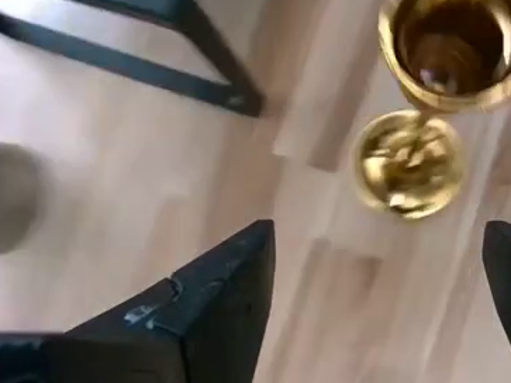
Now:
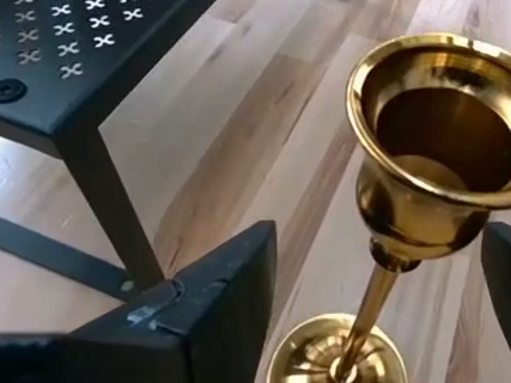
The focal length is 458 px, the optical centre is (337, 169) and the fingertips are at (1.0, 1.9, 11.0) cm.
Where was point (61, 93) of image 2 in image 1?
out of view
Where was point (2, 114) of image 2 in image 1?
[130, 6]
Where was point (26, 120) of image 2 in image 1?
[144, 6]
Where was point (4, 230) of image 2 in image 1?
[136, 65]
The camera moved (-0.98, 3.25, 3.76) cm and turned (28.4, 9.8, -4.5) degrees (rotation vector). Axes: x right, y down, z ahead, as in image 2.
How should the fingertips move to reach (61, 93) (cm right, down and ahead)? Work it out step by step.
Match in image 1: out of view, so can't triangulate
Estimated depth ~ 13.8 cm
Right of the camera = (x - centre x) * depth / focal length = (61 - 337) * 13.8 / 458 = -8.3 cm
Down from the camera = (y - centre y) * depth / focal length = (93 - 169) * 13.8 / 458 = -2.3 cm
Offset = (right, down, depth) - fingertips = (-8.3, -2.3, 13.8) - (1.0, 1.9, 11.0) = (-9.3, -4.2, 2.8) cm
Is that point where the fingertips would close? no
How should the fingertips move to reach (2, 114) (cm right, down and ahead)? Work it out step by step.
Match in image 1: (130, 6)
Lens distortion: small
With the camera's turn undone = (130, 6) rotated by (-28.4, -9.8, 4.5) degrees = (47, 217)
Parallax in y = 217 - 114 = 103 px
Pixels from centre = 217 - 169 = 48 px
Depth = (focal length * move down - pixels from centre * move ahead) / parallax = (458 * 3.25 - 48 * 3.76) / 103 = (1488.5 - 180.48) / 103 = 1308.02 / 103 = 12.7 cm
Right of the camera = (x - centre x) * depth / focal length = (2 - 337) * 12.7 / 458 = -9.3 cm
Down from the camera = (y - centre y) * depth / focal length = (114 - 169) * 12.7 / 458 = -1.5 cm
Offset = (right, down, depth) - fingertips = (-9.3, -1.5, 12.7) - (1.0, 1.9, 11.0) = (-10.3, -3.4, 1.7) cm
Is that point where the fingertips would close? no
